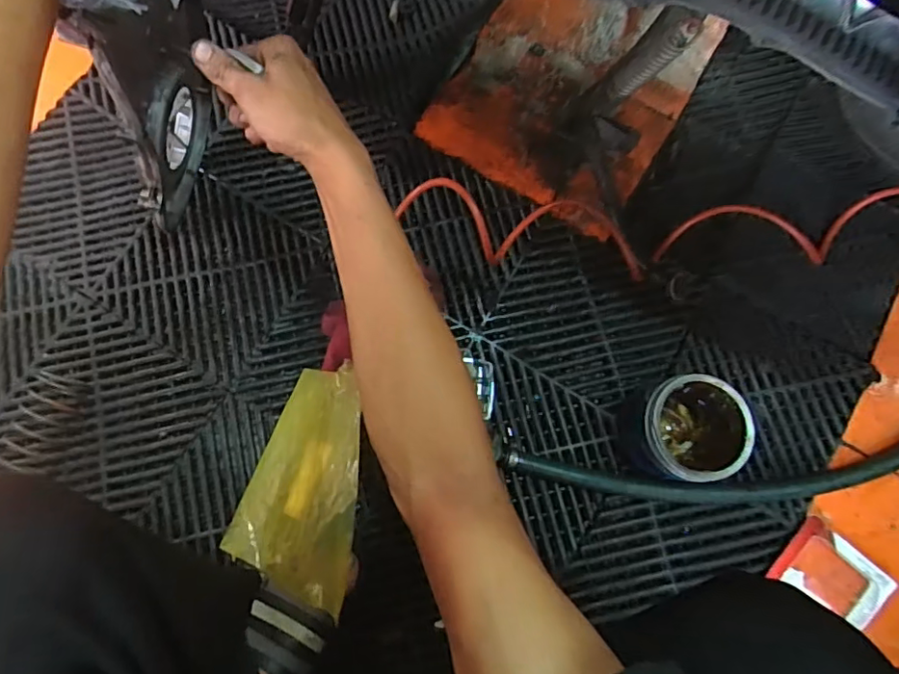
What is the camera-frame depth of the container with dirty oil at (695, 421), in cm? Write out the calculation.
Opposite edges: (617, 428), (757, 428)
Physical span across the line of sight ~ 14.3 cm
Span in the image = 757 - 617 = 140 px
Focal length ~ 570 px
Depth = focal length * physical span / span in the image = 570 * 14.3 / 140 = 58.2 cm
